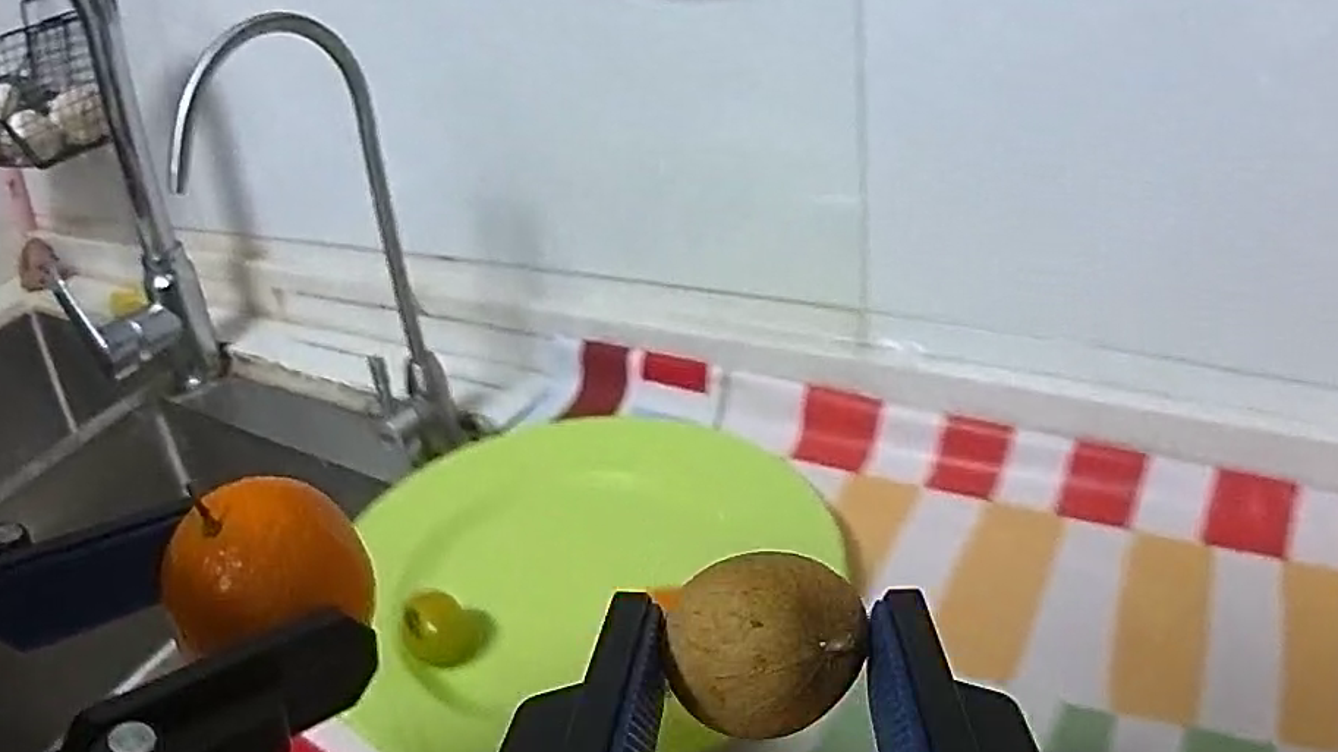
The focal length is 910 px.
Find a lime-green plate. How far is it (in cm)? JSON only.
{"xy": [544, 521], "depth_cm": 40.4}
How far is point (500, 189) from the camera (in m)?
0.511
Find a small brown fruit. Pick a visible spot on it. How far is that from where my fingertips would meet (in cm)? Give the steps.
Where the fingertips would meet: at (773, 624), depth ≈ 12.9 cm
Small brown fruit: at (764, 653), depth ≈ 11.2 cm
Ahead = object depth - fingertip depth = 11.2 - 12.9 = -1.7 cm
Right of the fingertips ≈ -0.1 cm
Down from the fingertips ≈ -0.1 cm
Total distance = sqrt(ahead^2 + right^2 + down^2) = sqrt((-1.7)^2 + (-0.1)^2 + (-0.1)^2) = 1.7 cm
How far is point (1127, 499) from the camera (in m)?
0.394
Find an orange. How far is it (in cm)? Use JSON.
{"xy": [258, 554], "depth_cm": 13.2}
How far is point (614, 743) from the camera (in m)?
0.090
